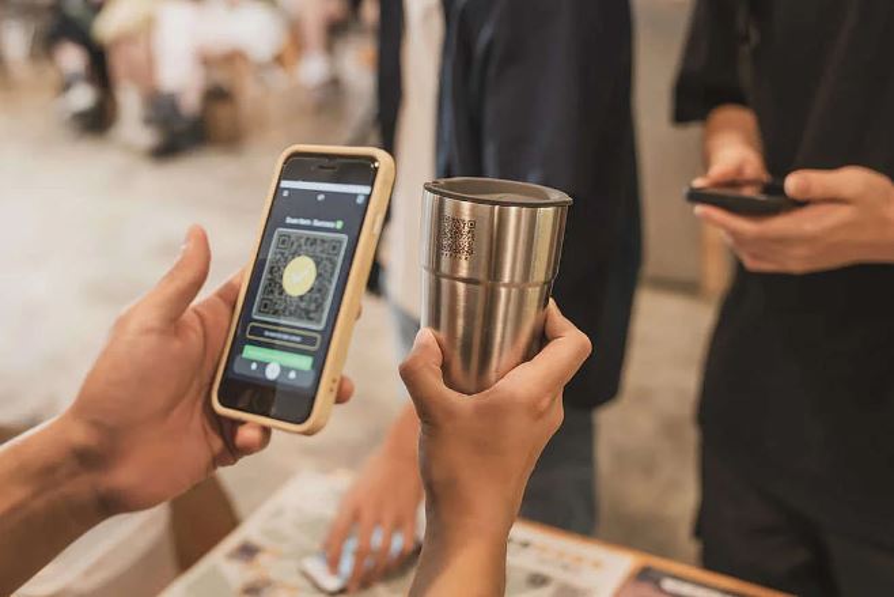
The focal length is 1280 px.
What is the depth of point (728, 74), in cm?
90.8
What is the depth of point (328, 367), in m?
0.652
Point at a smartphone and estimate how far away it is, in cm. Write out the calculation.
Location: (305, 287)
Opposite edges: (261, 423), (348, 148)
Size in the image = sqrt((348 - 261)^2 + (423 - 148)^2) = 288 px
True size: about 14.8 cm
Depth = focal length * true size / size in the image = 1280 * 14.8 / 288 = 65.8 cm
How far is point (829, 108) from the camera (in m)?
0.782
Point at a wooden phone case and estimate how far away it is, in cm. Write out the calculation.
Location: (347, 301)
Opposite edges: (279, 429), (366, 148)
Size in the image = sqrt((366 - 279)^2 + (429 - 148)^2) = 294 px
True size: about 14.9 cm
Depth = focal length * true size / size in the image = 1280 * 14.9 / 294 = 64.9 cm
